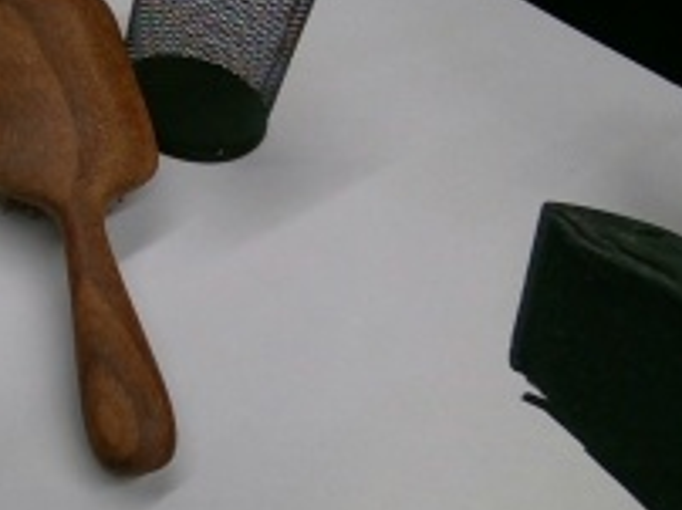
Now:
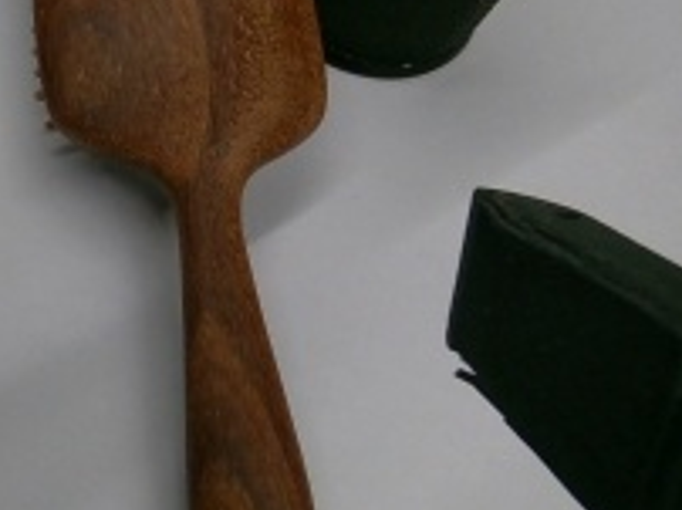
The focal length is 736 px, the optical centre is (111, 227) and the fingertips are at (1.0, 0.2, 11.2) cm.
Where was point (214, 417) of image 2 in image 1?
[94, 342]
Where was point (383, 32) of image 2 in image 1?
[199, 128]
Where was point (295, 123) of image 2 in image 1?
[137, 168]
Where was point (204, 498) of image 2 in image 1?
[90, 393]
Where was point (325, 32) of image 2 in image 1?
[156, 127]
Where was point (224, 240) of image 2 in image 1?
[93, 236]
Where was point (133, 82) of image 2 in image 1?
[25, 144]
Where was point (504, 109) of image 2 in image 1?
[293, 179]
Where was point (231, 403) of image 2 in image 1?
[105, 332]
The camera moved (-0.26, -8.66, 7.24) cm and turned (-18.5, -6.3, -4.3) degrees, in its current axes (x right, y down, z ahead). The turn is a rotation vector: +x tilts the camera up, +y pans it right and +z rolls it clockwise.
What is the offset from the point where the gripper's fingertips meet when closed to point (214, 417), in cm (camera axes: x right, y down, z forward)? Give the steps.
In image 1: (94, 342)
Lens distortion: small
Corrected for the turn = (94, 342) rotated by (18.5, 6.3, 4.3) degrees = (176, 104)
Disparity in y = 104 − 417 = -313 px
Pixels from centre = 104 − 227 = -123 px
Depth = (focal length × move down − pixels from centre × move ahead) ÷ disparity = (736 × (-8.66) − (-123) × 7.24) ÷ (-313) = (-6373.76 − (-890.52)) ÷ (-313) = -5483.24 ÷ (-313) = 17.5 cm
Right of the camera = (x − centre x) × depth ÷ focal length = (214 − 111) × 17.5 ÷ 736 = 2.4 cm
Down from the camera = (y − centre y) × depth ÷ focal length = (417 − 227) × 17.5 ÷ 736 = 4.5 cm
From the fingertips = (right, down, depth) − fingertips = (2.4, 4.5, 17.5) − (1.0, 0.2, 11.2) = (1.4, 4.3, 6.3) cm
Between the fingers? no
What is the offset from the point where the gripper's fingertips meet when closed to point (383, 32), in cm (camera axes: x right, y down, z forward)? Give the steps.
In image 1: (199, 128)
Lens distortion: small
Corrected for the turn = (199, 128) rotated by (18.5, 6.3, 4.3) degrees = (315, -128)
Disparity in y = -128 − 32 = -160 px
Pixels from centre = -128 − 227 = -355 px
Depth = (focal length × move down − pixels from centre × move ahead) ÷ disparity = (736 × (-8.66) − (-355) × 7.24) ÷ (-160) = (-6373.76 − (-2570.2)) ÷ (-160) = -3803.56 ÷ (-160) = 23.8 cm
Right of the camera = (x − centre x) × depth ÷ focal length = (383 − 111) × 23.8 ÷ 736 = 8.8 cm
Down from the camera = (y − centre y) × depth ÷ focal length = (32 − 227) × 23.8 ÷ 736 = -6.3 cm
From the fingertips = (right, down, depth) − fingertips = (8.8, -6.3, 23.8) − (1.0, 0.2, 11.2) = (7.8, -6.5, 12.6) cm
Between the fingers? no
